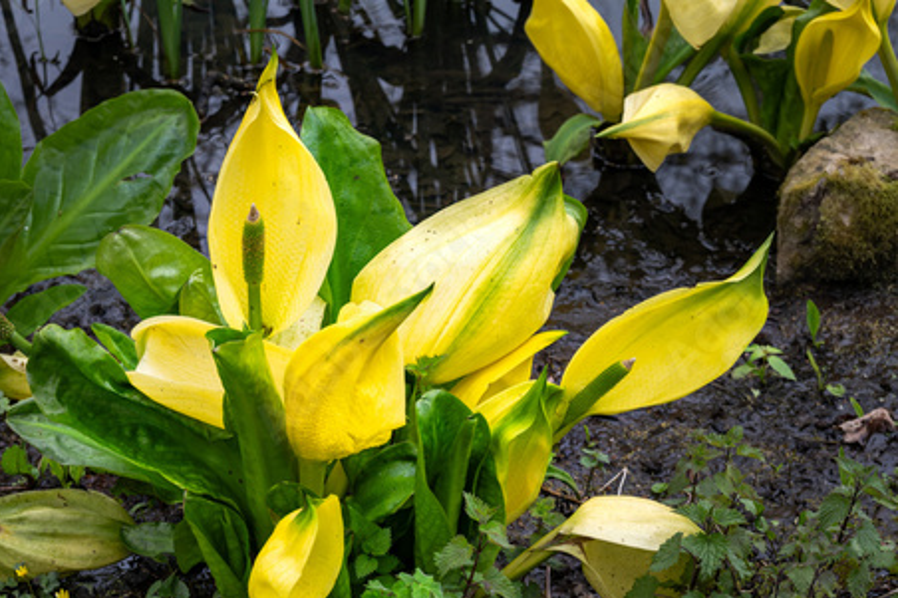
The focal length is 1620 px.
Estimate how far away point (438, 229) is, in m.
1.112
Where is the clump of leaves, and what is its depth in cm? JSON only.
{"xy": [763, 364], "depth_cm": 141.2}
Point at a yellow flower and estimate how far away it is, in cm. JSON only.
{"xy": [281, 209], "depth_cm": 104.7}
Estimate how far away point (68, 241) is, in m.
1.346
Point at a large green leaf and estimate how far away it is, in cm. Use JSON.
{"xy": [128, 416], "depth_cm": 109.2}
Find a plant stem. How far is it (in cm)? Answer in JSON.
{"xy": [749, 134], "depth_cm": 167.4}
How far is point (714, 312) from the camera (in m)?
1.061
